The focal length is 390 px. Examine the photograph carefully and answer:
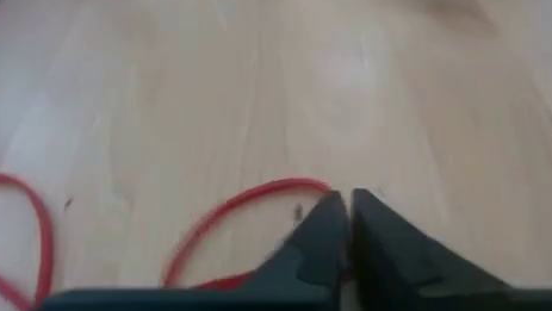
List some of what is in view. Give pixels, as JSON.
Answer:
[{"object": "red rubber band", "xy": [243, 212]}]

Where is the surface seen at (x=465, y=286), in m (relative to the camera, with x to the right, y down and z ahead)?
(0.029, 0.020, 0.057)

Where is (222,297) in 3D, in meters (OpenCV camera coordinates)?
(-0.005, 0.013, 0.035)

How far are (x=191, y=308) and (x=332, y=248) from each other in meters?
0.041

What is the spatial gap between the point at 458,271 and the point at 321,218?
0.105ft

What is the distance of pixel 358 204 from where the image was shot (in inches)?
3.76

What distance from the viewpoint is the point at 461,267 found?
6.3 centimetres

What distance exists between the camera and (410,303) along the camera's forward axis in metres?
0.061

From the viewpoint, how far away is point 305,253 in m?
0.069

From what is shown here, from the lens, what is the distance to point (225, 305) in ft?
0.113

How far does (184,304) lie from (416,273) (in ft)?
0.137

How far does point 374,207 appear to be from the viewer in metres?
0.092

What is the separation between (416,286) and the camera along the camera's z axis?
59mm

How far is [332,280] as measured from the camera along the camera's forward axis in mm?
61
